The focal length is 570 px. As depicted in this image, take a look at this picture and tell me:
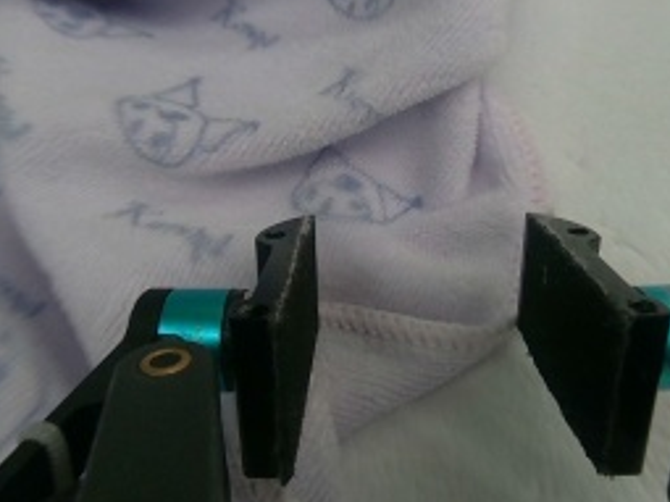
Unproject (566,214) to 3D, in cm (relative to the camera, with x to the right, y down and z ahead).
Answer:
(5.0, -0.8, 12.1)

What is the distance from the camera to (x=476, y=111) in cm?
12.1

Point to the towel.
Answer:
[203,72]

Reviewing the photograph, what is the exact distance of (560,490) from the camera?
0.10 metres

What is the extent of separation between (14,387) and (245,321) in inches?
2.21

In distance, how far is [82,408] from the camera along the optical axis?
0.07 metres

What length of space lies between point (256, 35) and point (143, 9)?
33mm

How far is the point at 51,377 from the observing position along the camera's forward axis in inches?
4.03

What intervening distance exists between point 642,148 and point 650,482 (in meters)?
0.07

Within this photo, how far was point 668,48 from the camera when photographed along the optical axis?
0.453ft

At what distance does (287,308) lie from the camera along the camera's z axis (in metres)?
0.07

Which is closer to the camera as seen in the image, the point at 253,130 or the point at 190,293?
the point at 190,293

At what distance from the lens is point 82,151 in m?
0.12

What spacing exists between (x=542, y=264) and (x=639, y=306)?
2.0 centimetres

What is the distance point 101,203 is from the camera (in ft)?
0.38

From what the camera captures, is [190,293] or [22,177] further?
[22,177]

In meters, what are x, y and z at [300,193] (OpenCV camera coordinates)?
(-0.007, -0.012, 0.117)

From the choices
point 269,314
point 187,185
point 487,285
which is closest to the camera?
point 269,314
